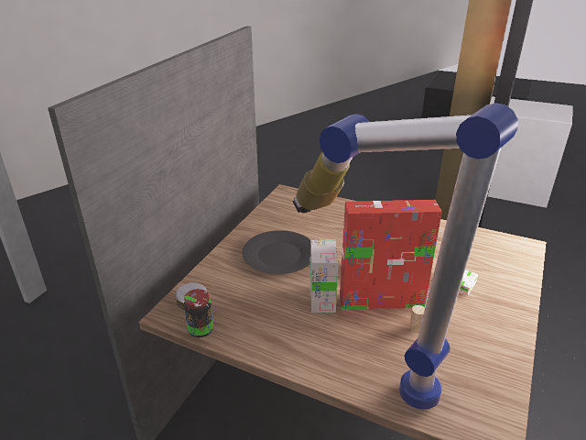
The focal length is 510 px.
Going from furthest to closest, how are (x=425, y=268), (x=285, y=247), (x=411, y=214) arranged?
(x=285, y=247) → (x=425, y=268) → (x=411, y=214)

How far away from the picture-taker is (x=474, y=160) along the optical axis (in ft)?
2.60

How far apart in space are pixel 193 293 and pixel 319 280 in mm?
316

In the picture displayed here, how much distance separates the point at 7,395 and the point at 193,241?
98.2 centimetres

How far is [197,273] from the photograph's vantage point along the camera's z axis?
1.49m

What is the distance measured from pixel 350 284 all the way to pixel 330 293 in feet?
0.19

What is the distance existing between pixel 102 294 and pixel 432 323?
0.84 m

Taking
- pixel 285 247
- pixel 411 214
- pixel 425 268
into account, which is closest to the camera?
pixel 411 214

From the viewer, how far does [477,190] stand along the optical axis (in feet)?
2.68

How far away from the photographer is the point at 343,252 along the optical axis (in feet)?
4.25

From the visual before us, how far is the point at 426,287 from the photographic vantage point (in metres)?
1.33

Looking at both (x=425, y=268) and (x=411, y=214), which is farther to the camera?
(x=425, y=268)

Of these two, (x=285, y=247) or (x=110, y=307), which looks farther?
(x=285, y=247)

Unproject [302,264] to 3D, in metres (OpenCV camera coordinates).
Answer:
(0.028, 0.132, 1.504)

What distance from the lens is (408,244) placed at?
1.25 metres

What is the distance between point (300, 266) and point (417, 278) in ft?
1.14

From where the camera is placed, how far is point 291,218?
1.74 meters

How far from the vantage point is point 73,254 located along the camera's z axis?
8.628 feet

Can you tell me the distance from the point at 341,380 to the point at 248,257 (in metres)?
0.52

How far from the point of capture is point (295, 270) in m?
1.47

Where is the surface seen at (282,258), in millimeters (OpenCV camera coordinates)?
(-32, 119, 1541)

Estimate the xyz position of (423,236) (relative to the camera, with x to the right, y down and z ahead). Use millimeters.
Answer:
(313, 39, 1241)
